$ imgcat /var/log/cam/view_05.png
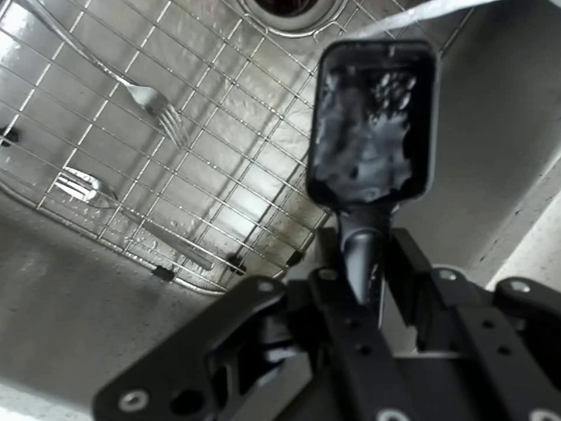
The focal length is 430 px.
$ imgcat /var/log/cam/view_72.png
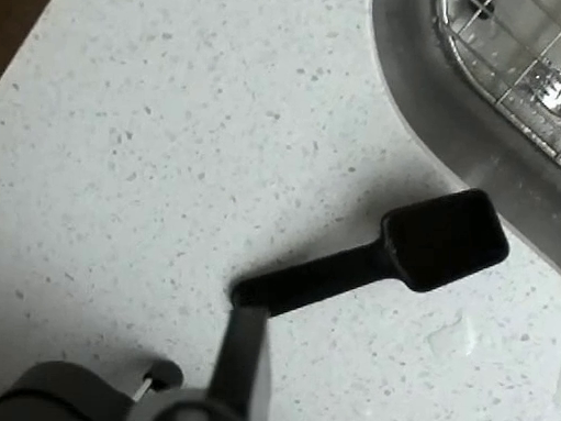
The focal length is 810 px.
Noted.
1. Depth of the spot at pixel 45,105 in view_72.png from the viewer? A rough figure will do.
43 cm
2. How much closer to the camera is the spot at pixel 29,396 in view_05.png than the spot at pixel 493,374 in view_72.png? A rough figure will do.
18 cm
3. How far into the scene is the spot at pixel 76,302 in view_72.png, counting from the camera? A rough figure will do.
46 cm
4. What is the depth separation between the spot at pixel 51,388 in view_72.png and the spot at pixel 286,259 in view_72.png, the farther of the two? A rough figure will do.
6 cm
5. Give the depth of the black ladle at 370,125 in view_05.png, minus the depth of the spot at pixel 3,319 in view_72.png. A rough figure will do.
-33 cm
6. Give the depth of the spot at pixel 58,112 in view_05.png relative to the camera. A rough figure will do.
40 cm
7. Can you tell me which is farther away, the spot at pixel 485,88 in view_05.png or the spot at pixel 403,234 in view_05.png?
The spot at pixel 485,88 in view_05.png
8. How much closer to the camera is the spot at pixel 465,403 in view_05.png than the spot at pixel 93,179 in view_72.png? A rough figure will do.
35 cm
